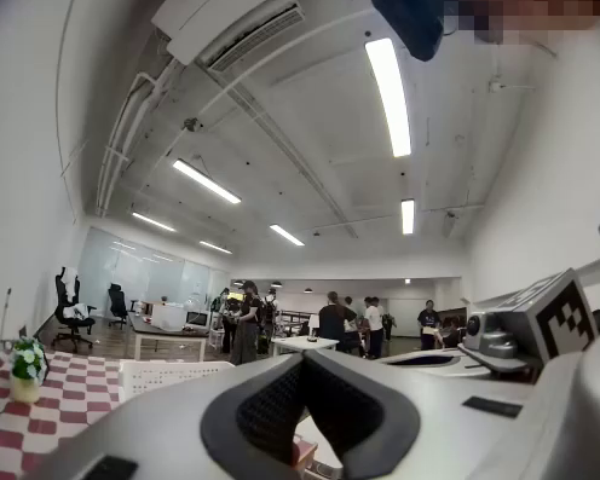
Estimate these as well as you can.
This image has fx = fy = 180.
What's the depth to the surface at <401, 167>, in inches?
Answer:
102.6 inches.
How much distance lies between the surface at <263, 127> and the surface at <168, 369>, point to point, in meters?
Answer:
2.595 meters.
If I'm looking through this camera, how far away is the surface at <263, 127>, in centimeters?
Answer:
220.1 centimeters.
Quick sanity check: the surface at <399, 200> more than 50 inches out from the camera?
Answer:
Yes.
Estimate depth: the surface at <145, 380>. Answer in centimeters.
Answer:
32.8 centimeters.
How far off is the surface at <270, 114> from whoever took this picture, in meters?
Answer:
2.092 meters.
